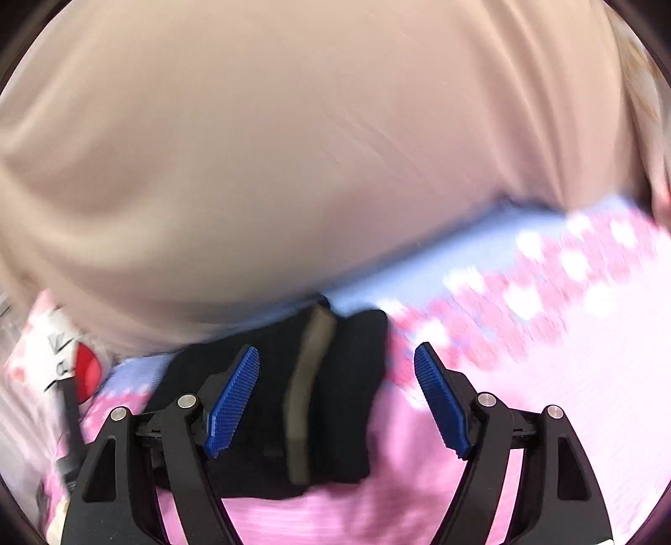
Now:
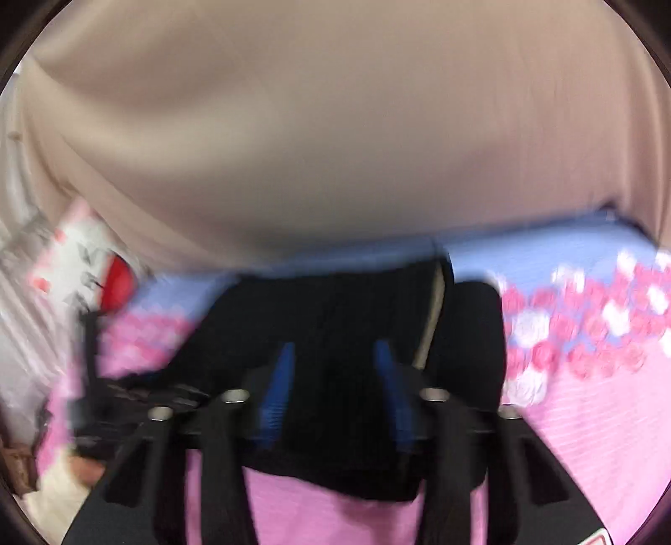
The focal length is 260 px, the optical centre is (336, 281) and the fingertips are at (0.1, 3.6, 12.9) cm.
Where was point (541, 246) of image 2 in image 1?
[434, 259]
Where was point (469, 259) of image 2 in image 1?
[365, 292]
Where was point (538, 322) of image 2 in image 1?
[433, 328]
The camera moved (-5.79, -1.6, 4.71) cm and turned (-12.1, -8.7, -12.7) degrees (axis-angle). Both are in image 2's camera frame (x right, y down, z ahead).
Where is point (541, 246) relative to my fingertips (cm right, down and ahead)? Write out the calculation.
Match in image 1: (434, 259)
Lens distortion: too large to triangulate
Estimated depth ≈ 21.8 cm
Right of the camera ≈ 22.6 cm
Down from the camera ≈ -3.9 cm
Offset = (right, down, depth) − fingertips = (22.6, -3.9, 21.8) − (0.1, 3.6, 12.9) = (22.5, -7.5, 8.9) cm
Between the fingers? no
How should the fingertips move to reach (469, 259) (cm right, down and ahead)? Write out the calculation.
Match in image 1: (365, 292)
Lens distortion: too large to triangulate
Estimated depth ≈ 25.1 cm
Right of the camera ≈ 14.2 cm
Down from the camera ≈ -2.4 cm
Offset = (right, down, depth) − fingertips = (14.2, -2.4, 25.1) − (0.1, 3.6, 12.9) = (14.1, -6.0, 12.2) cm
Between the fingers? no
